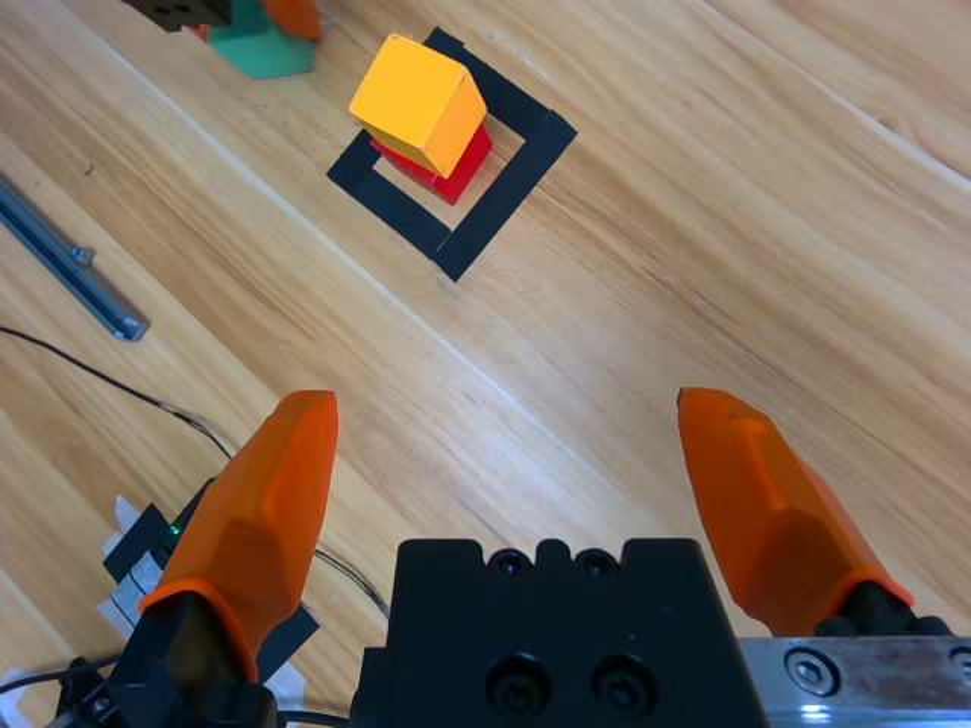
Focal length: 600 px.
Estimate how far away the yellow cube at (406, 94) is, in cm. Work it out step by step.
True size ≈ 5.3 cm
Endpoints: (367, 72), (474, 134)
Apparent size = √((474 − 367)² + (134 − 72)²) = 124 px
Depth = focal length × true size / apparent size = 600 × 5.3 / 124 = 25.6 cm
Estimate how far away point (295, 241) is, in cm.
34.9
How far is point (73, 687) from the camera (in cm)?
37.6
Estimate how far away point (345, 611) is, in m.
0.343
